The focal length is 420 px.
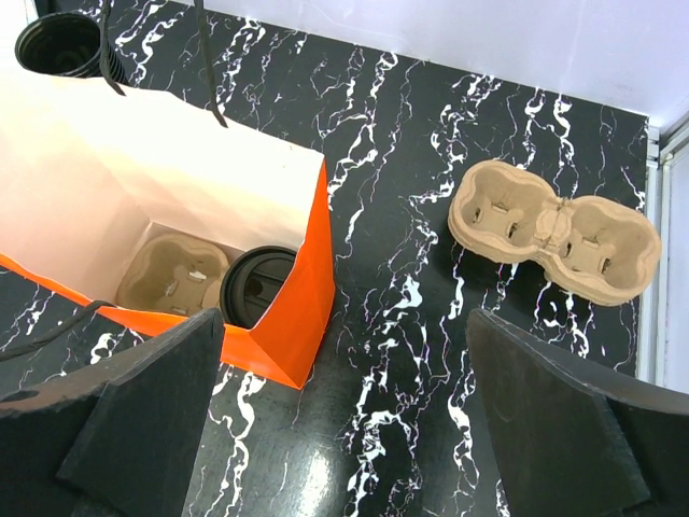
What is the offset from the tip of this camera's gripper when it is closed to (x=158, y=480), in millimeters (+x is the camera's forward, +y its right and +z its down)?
(-50, -43, 32)

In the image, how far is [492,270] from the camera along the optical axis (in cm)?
50.0

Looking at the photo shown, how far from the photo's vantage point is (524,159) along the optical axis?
558 mm

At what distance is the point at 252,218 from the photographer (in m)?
0.37

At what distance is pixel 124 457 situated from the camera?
0.08 metres

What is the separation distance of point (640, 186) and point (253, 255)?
0.51 meters

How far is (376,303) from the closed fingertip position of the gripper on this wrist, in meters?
0.34

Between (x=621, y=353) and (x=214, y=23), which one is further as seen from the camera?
(x=214, y=23)

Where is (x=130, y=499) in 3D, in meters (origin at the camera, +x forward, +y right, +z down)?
(0.086, -0.045, 0.049)

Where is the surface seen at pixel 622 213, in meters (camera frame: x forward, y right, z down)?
(0.450, 0.295, -0.053)

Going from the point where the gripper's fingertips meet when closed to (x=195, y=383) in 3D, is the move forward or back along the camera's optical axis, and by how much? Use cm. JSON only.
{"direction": "back", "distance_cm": 2.7}

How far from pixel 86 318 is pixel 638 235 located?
615 mm

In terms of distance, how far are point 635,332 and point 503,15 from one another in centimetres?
41.4

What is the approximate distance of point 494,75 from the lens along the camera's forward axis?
609mm

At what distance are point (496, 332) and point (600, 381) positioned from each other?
4.0 cm

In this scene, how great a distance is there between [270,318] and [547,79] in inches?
22.34

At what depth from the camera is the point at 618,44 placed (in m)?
0.51

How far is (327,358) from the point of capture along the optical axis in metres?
0.46

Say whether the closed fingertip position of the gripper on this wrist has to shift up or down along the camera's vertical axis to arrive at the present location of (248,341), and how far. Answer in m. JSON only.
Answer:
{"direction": "down", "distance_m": 0.022}

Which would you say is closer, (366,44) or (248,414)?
(248,414)

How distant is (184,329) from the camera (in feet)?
0.40

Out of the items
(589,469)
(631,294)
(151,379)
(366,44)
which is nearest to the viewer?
(589,469)

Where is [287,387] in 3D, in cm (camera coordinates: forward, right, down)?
(44.9, -6.5, 13.2)

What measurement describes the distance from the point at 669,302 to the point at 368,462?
43.6cm

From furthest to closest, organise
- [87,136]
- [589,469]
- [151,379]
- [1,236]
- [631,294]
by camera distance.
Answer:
[631,294], [87,136], [1,236], [151,379], [589,469]

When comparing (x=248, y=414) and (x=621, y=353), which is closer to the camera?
(x=248, y=414)

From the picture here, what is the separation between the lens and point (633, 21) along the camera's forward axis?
48.4cm
